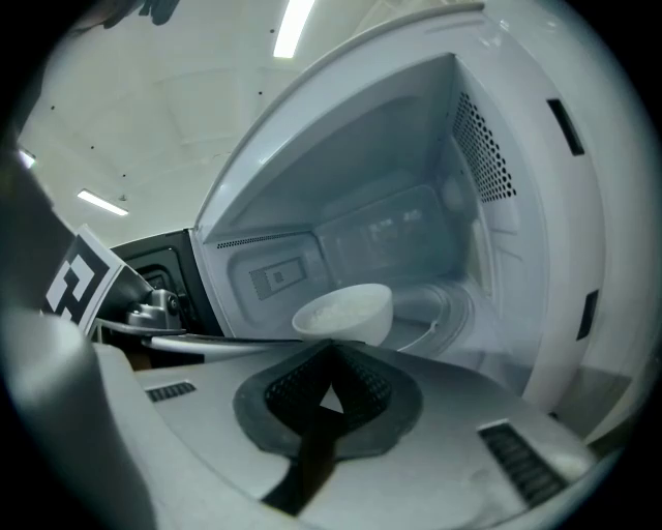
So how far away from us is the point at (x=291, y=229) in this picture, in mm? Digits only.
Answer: 304
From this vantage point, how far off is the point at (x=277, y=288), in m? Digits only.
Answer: 0.290
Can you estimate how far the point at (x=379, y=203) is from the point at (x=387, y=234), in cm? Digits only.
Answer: 6.5
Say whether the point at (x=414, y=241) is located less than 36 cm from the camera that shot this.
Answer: yes
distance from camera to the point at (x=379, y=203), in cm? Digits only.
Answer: 29.4
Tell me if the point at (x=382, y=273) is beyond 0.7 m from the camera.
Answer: no
